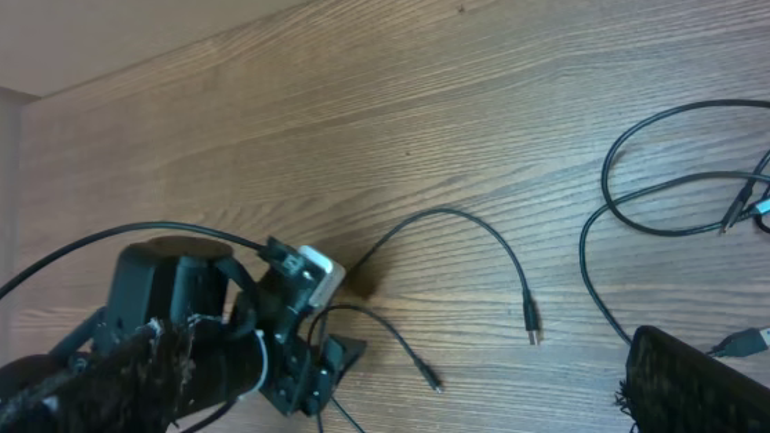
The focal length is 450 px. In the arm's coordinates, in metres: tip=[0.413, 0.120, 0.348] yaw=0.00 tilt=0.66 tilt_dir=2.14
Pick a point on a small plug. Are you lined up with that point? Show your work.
Small plug: pixel (749, 342)
Going straight down, the gripper lands at: (560, 259)
Gap right in the picture ≈ 0.144 m
Gap up in the picture ≈ -0.062 m
Picture right, in the arm's axes = (cos(yaw), sin(yaw)) = (cos(0.00), sin(0.00)) = (1.000, 0.000)
Picture up, in the arm's axes = (-sin(yaw), cos(yaw)) = (0.000, 1.000)
Move = gap right · picture right + gap up · picture up = 0.144 · (1.000, 0.000) + (-0.062) · (0.000, 1.000) = (0.144, -0.062) m
New position = tip + move = (0.413, 0.120) + (0.144, -0.062) = (0.557, 0.058) m
Length of the move = √(0.144² + (-0.062)²) = 0.157 m
Lined up (within 0.02 m)? 0.157 ≥ 0.02, so no
